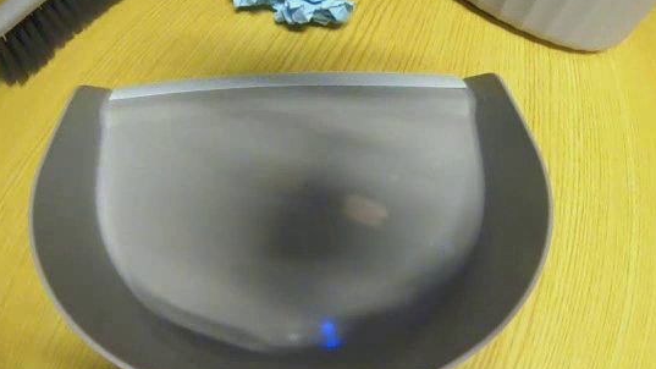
Prompt: farther from camera: the spot at (158, 15) or the spot at (302, 306)? Return JSON.
Response: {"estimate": "spot at (158, 15)"}

Prompt: So how far away from us is the spot at (593, 20) in this picture (millimetres)? Return JSON.
Response: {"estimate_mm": 211}

Prompt: whether the spot at (166, 367) is farther from the viewer than the spot at (26, 335)
Return JSON.
Response: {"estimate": false}

Prompt: what depth is the spot at (266, 274) at
Measure in millimetres. Return JSON.
Response: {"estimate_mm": 163}

Prompt: The spot at (94, 227) — depth (millimetres)? Return JSON.
Response: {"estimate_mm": 156}

Prompt: how far is it the spot at (26, 335) to the spot at (593, 20)
Measure in millimetres. Return JSON.
Response: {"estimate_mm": 425}

